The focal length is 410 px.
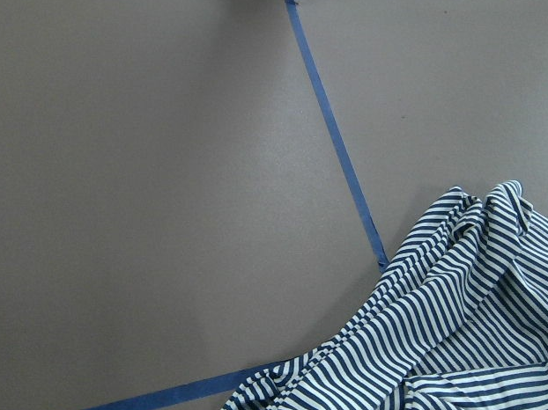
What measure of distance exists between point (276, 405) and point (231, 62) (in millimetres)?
289

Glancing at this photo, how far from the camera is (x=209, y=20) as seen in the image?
396mm

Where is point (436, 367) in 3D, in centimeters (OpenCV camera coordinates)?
(11.3, 11.3, 28.3)

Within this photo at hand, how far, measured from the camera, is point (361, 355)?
0.266 metres

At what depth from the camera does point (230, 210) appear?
1.029ft

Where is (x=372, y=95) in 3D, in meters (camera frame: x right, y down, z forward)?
(0.094, -0.105, 0.394)

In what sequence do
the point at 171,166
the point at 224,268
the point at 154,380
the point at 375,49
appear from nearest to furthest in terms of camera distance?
1. the point at 154,380
2. the point at 224,268
3. the point at 171,166
4. the point at 375,49

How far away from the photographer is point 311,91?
0.383 meters

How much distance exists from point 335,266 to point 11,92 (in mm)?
288

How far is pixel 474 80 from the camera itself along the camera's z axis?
1.415ft

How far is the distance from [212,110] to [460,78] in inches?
10.38

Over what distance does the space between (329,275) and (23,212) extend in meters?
0.221

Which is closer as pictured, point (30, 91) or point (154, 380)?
point (154, 380)

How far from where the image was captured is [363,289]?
0.307 metres

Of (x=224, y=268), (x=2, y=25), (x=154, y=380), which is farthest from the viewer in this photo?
(x=2, y=25)

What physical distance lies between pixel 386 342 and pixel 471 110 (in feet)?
0.863

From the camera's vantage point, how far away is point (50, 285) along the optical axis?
0.875 ft

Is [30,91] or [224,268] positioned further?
[30,91]

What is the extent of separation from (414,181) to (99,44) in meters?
0.301

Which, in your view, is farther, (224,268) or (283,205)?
(283,205)

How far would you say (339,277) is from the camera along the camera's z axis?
12.10 inches

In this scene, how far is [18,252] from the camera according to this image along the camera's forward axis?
0.272m

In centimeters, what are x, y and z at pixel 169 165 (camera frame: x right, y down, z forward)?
(-8.2, -3.1, 32.1)
